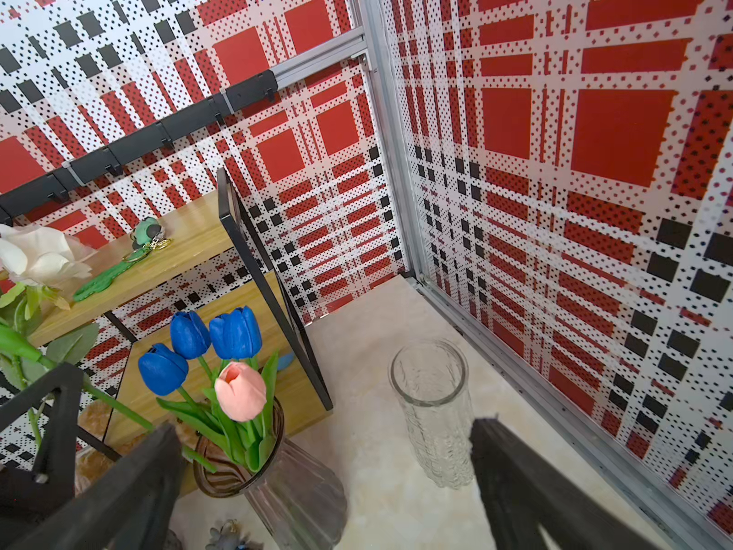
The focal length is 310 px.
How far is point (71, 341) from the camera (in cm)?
34.3
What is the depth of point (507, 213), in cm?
41.8
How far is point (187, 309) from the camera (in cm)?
65.3
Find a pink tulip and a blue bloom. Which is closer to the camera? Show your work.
Pink tulip: at (240, 388), depth: about 21.5 cm
Blue bloom: at (191, 340), depth: about 29.4 cm
Comparison: 21.5 < 29.4
Closer to the camera: pink tulip
